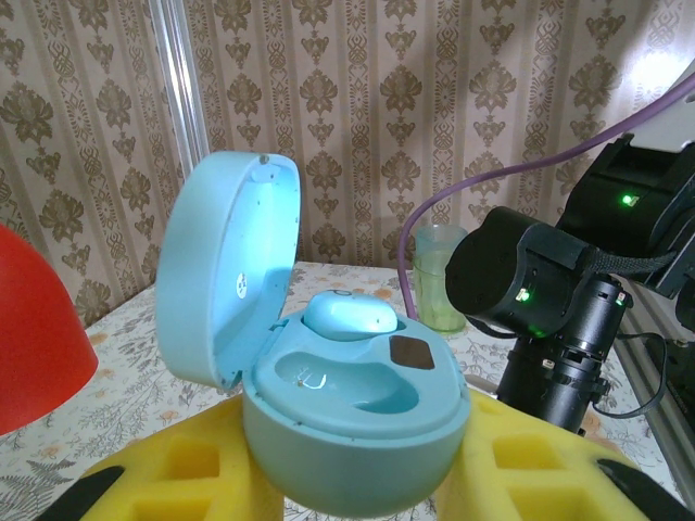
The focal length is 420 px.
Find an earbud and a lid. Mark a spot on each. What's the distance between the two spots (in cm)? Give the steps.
Earbud: at (339, 315), depth ≈ 8.9 cm
Lid: at (247, 268), depth ≈ 8.5 cm
Gap in the image plane ≈ 2.1 cm
Depth gap = 8.9 - 8.5 = 0.4 cm
Straight-line distance = sqrt(gap in the image plane^2 + depth gap^2) = sqrt(2.1^2 + 0.4^2) = 2.1 cm
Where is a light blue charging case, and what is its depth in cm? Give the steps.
Position in the image: (353, 422)
Edges: (177, 202), (426, 496)
Size in the image = sqrt((426 - 177)^2 + (496 - 202)^2) = 385 px
Real size ≈ 5.6 cm
Depth = focal length * real size / size in the image = 420 * 5.6 / 385 = 6.1 cm
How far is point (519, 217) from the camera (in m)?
0.242
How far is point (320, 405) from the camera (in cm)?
6.1
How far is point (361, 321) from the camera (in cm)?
8.9
